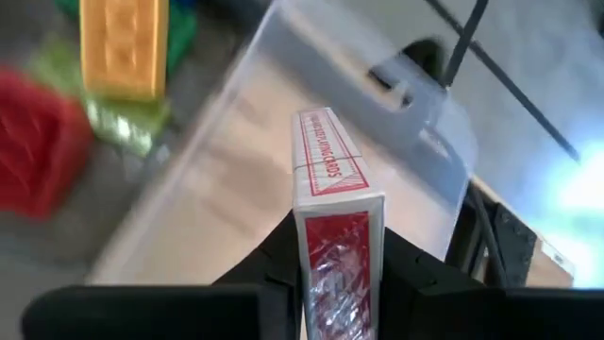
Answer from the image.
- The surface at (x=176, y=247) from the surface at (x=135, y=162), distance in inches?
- I get 2.1 inches.
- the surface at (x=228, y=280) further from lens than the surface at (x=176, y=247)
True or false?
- False.
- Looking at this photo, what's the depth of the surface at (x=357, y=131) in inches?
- 9.0 inches from the camera.
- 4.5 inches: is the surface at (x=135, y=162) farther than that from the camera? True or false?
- True.
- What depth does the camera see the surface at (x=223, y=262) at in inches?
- It's about 7.4 inches away.
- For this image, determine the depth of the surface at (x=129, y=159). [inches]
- Looks like 6.9 inches.
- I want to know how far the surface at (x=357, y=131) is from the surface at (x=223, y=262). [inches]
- About 5.1 inches, straight-line.
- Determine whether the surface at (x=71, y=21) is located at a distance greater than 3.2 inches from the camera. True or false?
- True.
